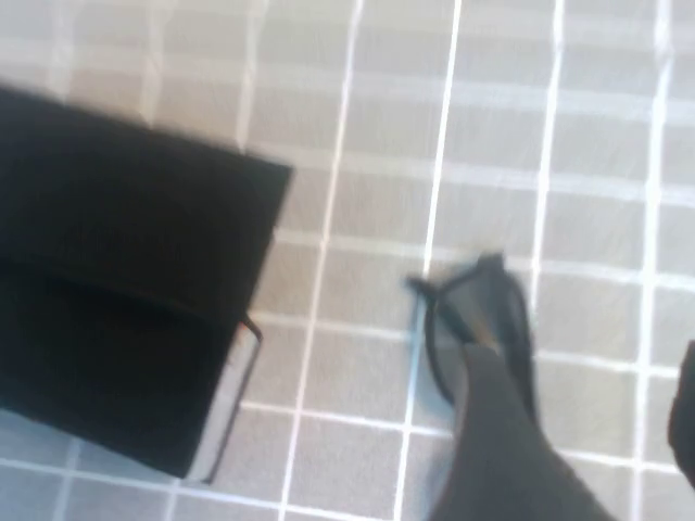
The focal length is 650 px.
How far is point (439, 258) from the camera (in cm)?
31.6
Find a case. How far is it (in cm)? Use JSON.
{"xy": [121, 272], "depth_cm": 28.1}
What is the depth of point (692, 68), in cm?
33.1
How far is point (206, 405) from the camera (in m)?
0.267
